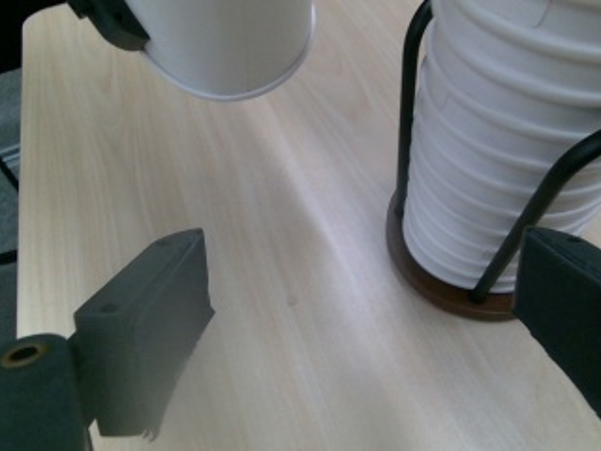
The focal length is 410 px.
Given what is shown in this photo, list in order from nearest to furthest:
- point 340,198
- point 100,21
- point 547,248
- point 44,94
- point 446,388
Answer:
point 547,248
point 100,21
point 446,388
point 340,198
point 44,94

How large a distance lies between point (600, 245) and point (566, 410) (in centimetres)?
9.9

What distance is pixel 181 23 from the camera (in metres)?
0.146

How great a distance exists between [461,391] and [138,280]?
0.577ft

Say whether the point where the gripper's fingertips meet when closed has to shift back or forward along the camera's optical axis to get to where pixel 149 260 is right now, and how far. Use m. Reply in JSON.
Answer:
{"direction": "back", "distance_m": 0.029}

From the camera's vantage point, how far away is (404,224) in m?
0.225

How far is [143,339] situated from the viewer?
2.67 inches

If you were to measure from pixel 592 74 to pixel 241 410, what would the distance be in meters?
0.197

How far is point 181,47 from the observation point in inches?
6.11

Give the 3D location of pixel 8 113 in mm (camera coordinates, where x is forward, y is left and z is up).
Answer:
(1360, 932, 358)

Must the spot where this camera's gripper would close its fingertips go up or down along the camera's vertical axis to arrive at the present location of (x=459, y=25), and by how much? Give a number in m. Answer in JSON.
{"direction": "up", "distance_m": 0.067}

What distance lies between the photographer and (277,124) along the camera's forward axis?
310mm

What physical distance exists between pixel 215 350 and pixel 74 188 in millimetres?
166

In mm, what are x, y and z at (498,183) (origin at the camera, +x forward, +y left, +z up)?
(140, -70, 15)

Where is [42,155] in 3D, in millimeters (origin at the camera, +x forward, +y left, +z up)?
(322, 196, 54)

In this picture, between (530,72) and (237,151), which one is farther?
(237,151)

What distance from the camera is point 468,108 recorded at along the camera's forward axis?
0.130 m

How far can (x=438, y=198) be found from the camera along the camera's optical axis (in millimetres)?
172

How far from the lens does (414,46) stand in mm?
155

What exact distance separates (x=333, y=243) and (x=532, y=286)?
163 millimetres

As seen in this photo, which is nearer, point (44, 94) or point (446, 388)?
point (446, 388)

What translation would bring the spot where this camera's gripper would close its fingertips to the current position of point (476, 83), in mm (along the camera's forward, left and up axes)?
(11, -38, 50)

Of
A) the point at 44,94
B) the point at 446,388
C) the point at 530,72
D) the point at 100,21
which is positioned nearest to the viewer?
the point at 530,72

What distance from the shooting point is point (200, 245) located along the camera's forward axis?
0.296 feet

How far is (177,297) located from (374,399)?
0.151m

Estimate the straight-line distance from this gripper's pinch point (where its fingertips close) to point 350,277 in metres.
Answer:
0.126
